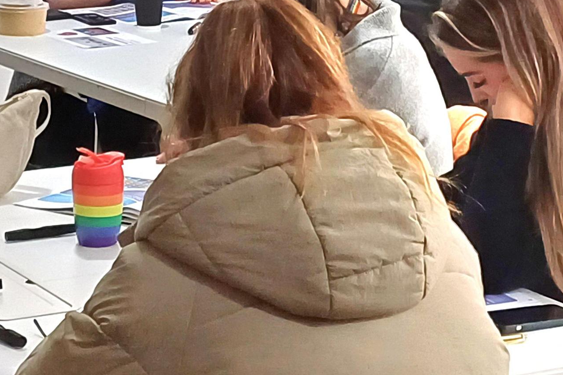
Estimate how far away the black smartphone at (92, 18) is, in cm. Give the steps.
Opposite edges: (72, 18), (115, 19)
Actual span across the view: about 12.3 cm
Apparent span = sqrt((115 - 72)^2 + (19 - 18)^2) = 43 px
Focal length: about 1520 px
Distance = focal length * actual span / apparent span = 1520 * 12.3 / 43 = 434.8 cm
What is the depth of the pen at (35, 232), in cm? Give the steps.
Opposite edges: (3, 237), (76, 228)
Actual span across the view: about 11.5 cm
Apparent span = sqrt((76 - 3)^2 + (237 - 228)^2) = 74 px
Distance = focal length * actual span / apparent span = 1520 * 11.5 / 74 = 236.2 cm
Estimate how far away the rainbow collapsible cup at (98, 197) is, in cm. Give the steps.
Opposite edges: (90, 149), (90, 247)
Actual span across the view: about 15.1 cm
Apparent span = 247 - 149 = 98 px
Distance = focal length * actual span / apparent span = 1520 * 15.1 / 98 = 234.2 cm
